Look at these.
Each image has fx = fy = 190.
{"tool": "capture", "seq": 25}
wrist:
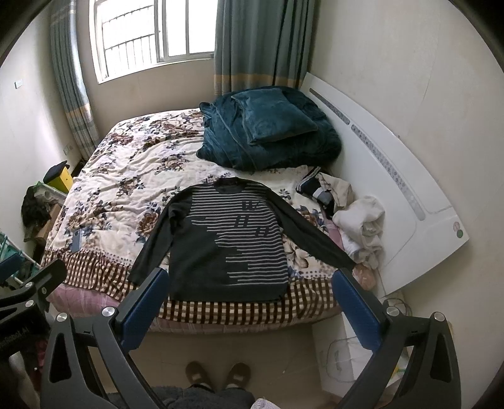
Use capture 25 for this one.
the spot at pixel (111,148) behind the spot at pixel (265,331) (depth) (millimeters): 238
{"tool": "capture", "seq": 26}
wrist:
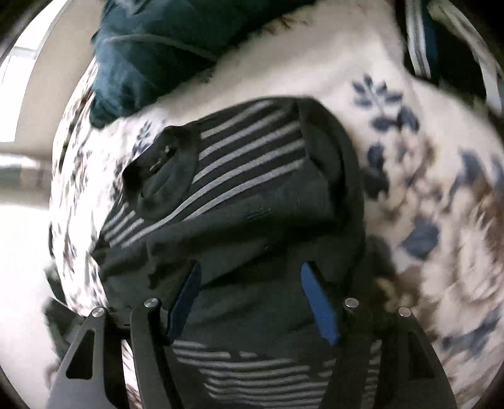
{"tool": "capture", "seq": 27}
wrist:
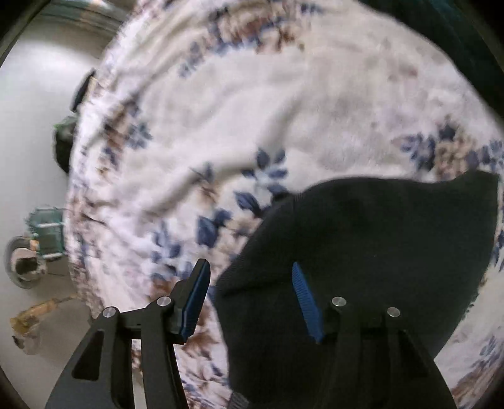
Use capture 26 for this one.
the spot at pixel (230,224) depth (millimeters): 205
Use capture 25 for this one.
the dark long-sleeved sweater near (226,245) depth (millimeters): 766
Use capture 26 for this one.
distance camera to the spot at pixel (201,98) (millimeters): 253
